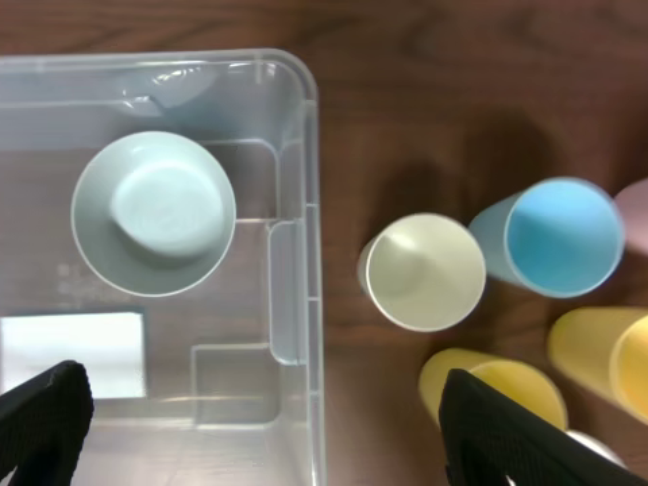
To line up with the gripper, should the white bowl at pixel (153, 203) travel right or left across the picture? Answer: Right.
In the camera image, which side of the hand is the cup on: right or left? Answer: Right.
